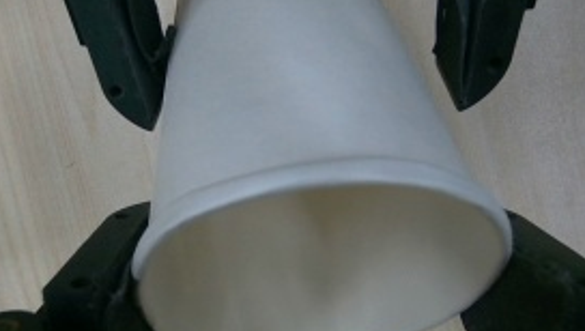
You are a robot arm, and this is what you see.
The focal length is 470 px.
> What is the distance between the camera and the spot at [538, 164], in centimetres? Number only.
17.7
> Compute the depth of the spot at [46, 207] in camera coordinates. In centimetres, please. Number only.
19.4
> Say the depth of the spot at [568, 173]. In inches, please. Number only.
6.9
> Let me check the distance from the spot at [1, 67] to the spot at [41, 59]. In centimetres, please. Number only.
1.9
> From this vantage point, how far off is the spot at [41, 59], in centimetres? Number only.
19.5
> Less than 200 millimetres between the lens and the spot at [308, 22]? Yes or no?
Yes.
